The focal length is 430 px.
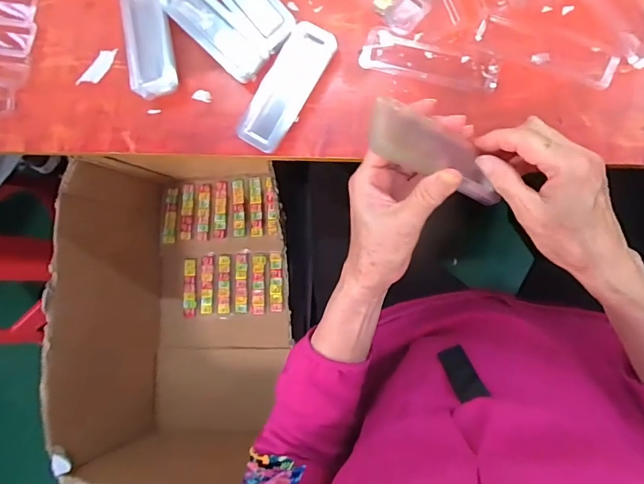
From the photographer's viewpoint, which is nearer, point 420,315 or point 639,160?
point 639,160

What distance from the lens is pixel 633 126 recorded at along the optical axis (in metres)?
0.386

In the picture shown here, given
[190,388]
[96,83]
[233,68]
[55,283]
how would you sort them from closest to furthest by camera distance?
1. [233,68]
2. [96,83]
3. [55,283]
4. [190,388]

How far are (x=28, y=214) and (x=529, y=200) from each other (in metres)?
1.647

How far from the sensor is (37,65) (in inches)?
22.00

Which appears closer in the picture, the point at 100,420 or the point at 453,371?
the point at 453,371

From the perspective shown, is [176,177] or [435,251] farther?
[435,251]

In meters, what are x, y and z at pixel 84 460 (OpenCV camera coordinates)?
(-0.396, 0.363, 0.760)

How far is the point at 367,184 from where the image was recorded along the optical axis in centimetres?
34.2

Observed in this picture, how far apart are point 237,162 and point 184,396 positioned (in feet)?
1.705

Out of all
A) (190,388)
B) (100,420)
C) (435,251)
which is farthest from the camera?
(435,251)

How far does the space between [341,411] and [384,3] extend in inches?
16.29

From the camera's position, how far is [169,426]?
90.3cm

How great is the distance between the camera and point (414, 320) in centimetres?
51.1

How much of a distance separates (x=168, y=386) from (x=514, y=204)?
81.2cm

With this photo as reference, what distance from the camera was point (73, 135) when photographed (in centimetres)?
54.0

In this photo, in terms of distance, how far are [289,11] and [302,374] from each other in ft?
1.253

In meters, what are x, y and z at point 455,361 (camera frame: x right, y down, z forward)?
(0.125, 0.111, 0.402)

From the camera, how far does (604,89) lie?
1.288 ft

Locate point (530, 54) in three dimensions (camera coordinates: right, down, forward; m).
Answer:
(0.206, -0.185, 0.410)

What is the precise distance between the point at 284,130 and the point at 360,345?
234 mm

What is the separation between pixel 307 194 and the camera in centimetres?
74.2

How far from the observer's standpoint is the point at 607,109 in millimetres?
392
